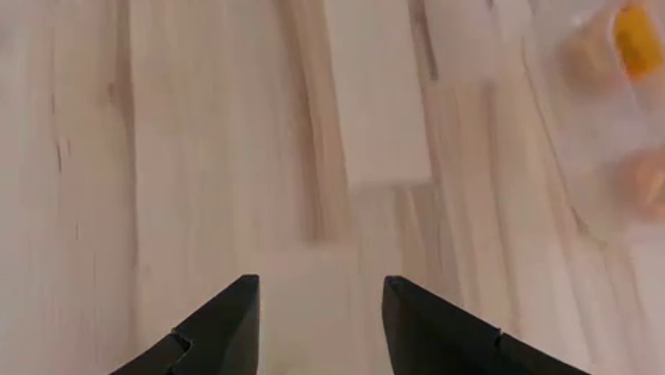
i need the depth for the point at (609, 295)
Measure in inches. 8.9 inches
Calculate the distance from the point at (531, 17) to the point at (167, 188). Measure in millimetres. 209 millimetres
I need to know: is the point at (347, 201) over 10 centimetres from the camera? Yes
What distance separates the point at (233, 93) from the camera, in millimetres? 207 millimetres
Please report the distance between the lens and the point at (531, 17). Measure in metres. 0.259 metres
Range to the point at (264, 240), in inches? 7.6 inches
